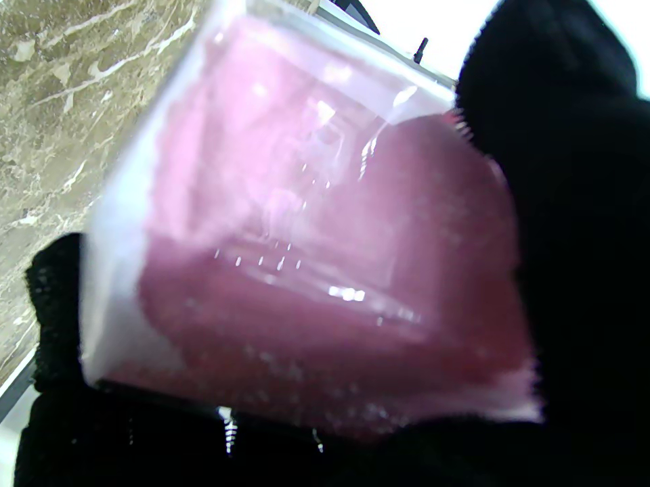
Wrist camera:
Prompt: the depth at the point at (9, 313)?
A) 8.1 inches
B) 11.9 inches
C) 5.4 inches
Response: B

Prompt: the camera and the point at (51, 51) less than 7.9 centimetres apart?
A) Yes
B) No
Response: B

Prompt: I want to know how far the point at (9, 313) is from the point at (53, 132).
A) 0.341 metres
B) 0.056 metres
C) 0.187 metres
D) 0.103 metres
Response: C

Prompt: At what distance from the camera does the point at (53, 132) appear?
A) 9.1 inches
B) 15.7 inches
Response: A

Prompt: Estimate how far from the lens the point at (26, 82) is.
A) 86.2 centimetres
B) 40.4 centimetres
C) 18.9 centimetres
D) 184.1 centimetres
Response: C

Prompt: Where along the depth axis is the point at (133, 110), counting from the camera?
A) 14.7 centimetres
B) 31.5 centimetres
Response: B

